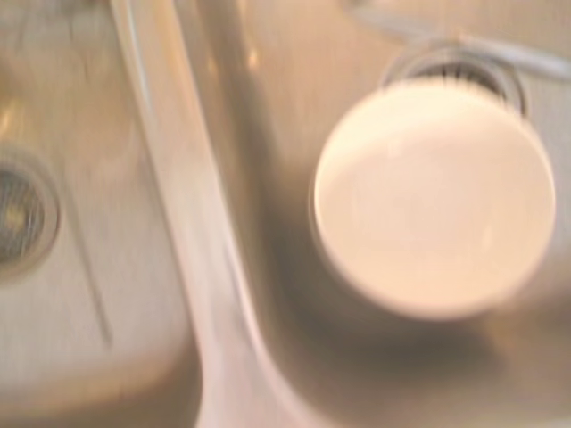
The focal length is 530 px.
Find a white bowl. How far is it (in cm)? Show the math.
Location: (434, 192)
Endpoints: (313, 199), (554, 199)
Size in the image = 554 − 313 = 241 px
Actual size ≈ 15.9 cm
Depth = focal length × actual size ÷ size in the image = 530 × 15.9 ÷ 241 = 35.0 cm
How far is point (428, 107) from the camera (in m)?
0.362
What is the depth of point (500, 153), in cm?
36.3
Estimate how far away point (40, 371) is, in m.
0.436
